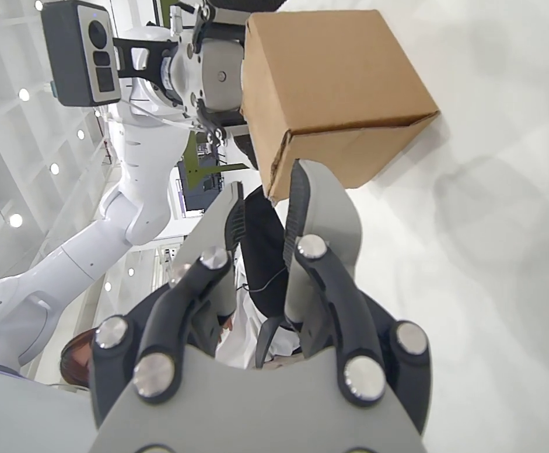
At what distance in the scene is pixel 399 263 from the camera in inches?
7.57

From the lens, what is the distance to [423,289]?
17.3 cm

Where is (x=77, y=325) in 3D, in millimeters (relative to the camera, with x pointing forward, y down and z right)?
(4194, 1451, -2895)

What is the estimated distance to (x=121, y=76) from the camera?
218 millimetres

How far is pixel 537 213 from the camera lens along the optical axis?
96mm

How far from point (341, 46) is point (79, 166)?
243.53 inches

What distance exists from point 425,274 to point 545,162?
0.312 feet

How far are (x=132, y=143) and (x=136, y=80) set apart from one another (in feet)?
0.33

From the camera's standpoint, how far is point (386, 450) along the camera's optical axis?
0.05 metres

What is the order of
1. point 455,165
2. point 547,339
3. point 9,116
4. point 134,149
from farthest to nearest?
point 9,116, point 134,149, point 455,165, point 547,339

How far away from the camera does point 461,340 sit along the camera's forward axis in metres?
0.15

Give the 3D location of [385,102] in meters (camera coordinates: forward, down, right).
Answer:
(0.126, -0.060, 0.055)

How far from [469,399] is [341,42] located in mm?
206

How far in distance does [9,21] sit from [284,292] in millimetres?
5567

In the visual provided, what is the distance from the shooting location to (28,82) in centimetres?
380.7

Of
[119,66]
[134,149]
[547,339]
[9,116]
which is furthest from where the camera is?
[9,116]

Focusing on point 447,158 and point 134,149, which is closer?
point 447,158

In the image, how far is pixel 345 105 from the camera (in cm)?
12.4

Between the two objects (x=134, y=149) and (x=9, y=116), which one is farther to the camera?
(x=9, y=116)

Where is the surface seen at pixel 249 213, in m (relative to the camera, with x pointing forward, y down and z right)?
(0.714, -0.037, -0.063)

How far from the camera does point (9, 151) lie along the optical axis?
3.65 meters

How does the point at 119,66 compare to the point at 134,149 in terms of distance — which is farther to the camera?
the point at 134,149

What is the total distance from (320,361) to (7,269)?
17.818ft
